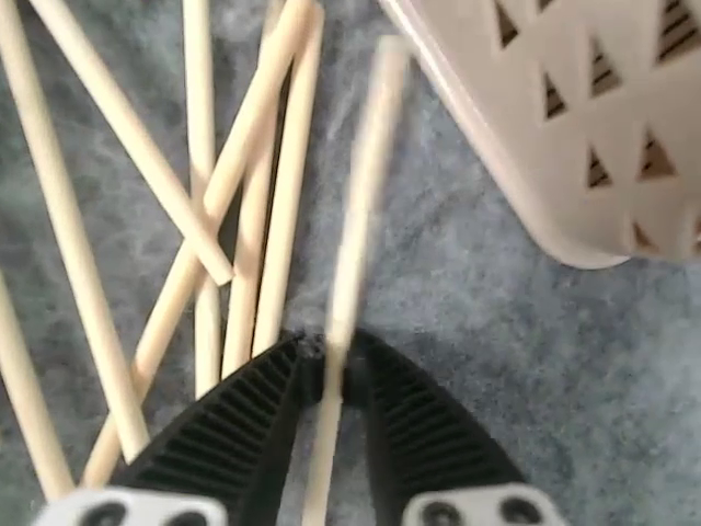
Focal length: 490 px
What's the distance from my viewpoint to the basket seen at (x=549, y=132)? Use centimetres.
9.7 cm
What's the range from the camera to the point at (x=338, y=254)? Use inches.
4.8 in
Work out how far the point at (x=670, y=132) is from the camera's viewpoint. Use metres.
0.069 m
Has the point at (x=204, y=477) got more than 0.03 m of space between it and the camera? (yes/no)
yes
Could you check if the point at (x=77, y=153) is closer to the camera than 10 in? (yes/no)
yes
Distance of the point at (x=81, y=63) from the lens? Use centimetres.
10.7 cm
